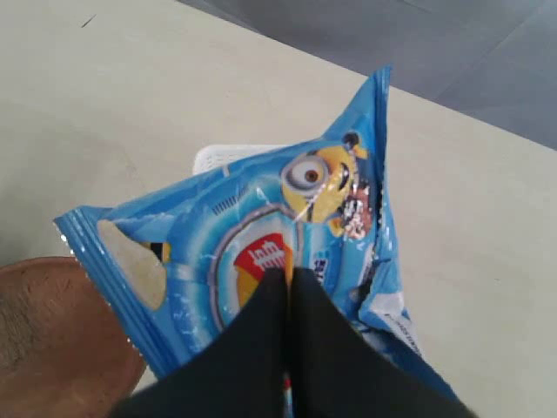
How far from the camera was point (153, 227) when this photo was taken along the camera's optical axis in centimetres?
14.1

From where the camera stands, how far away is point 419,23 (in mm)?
733

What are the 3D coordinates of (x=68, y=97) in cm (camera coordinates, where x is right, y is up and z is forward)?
(-21.1, 9.6, 43.7)

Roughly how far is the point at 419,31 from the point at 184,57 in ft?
1.523

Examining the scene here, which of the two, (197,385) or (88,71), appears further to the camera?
(88,71)

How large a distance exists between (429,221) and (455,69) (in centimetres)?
47.2

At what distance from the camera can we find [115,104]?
0.441 meters

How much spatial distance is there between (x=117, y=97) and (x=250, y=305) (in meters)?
0.404

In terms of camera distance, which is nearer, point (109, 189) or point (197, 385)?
point (197, 385)

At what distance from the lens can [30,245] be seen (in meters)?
0.384

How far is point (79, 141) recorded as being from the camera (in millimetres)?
423

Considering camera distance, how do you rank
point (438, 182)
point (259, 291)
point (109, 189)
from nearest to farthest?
1. point (259, 291)
2. point (109, 189)
3. point (438, 182)

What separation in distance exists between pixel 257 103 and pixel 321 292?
15.22 inches

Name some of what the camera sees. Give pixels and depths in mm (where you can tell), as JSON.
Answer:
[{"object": "plate", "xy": [51, 332]}, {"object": "snack bag", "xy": [227, 234], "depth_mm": 138}]

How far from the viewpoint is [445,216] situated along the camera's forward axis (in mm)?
451

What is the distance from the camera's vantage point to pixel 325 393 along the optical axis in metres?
0.060

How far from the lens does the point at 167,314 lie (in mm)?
136

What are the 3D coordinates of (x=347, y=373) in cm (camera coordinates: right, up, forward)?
(1.1, -2.8, 6.7)
